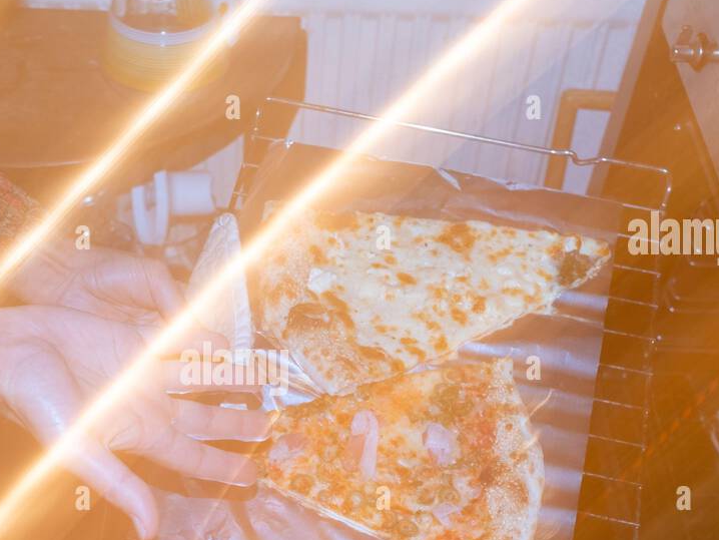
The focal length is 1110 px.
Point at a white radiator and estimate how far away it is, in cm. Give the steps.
Location: (412, 39)
Opposite edges: (31, 2), (620, 75)
Size in pixels = √((620 − 31)² + (75 − 2)²) = 594 px
Actual size ≈ 58.3 cm
Depth = focal length × actual size / size in pixels = 1110 × 58.3 / 594 = 108.9 cm
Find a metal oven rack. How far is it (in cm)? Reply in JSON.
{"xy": [603, 447], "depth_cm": 80.3}
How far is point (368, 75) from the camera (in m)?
1.14
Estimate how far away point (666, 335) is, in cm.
82.6
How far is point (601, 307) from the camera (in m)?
0.87
